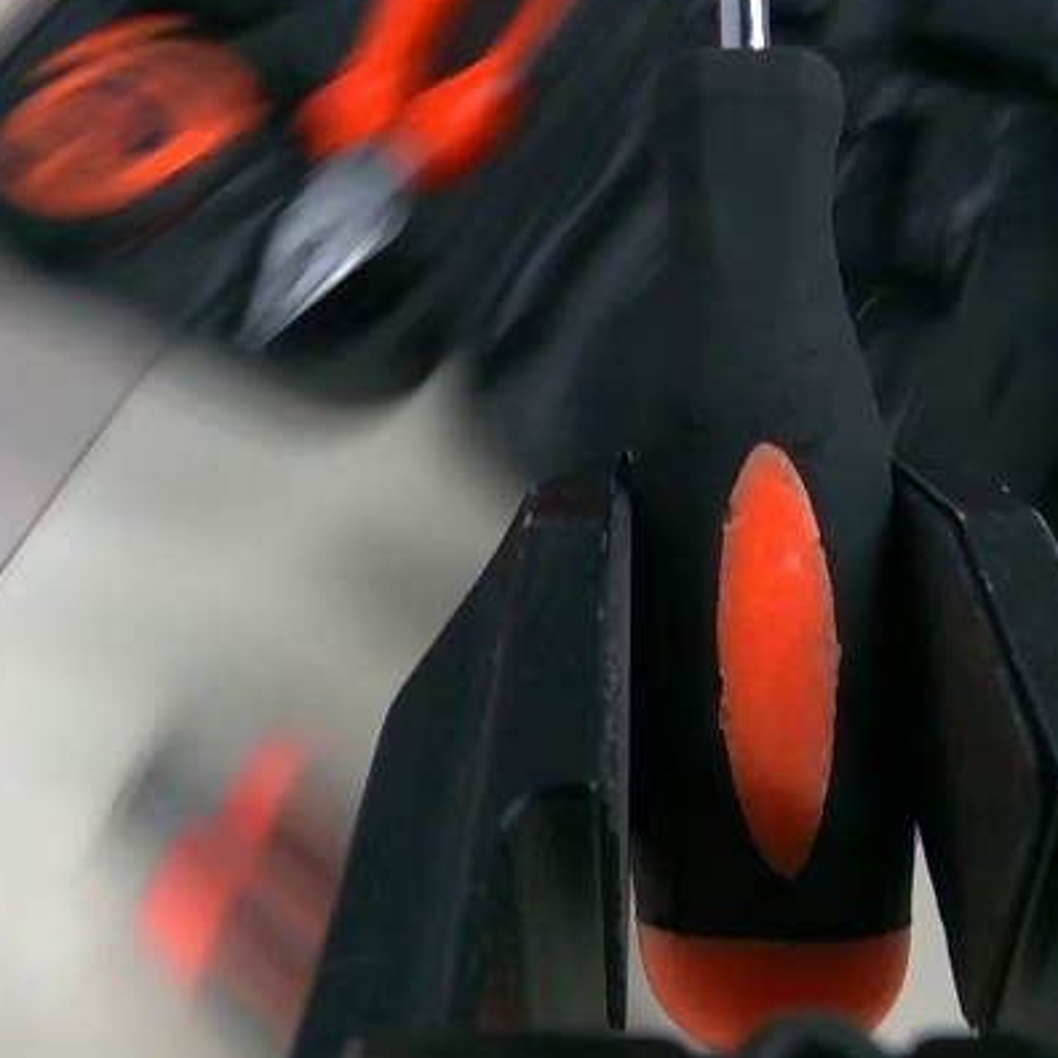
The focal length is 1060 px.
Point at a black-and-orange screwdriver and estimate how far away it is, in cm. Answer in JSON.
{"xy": [754, 567], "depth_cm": 7.5}
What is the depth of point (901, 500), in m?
0.082
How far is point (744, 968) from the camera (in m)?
0.074
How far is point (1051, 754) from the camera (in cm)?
5.8
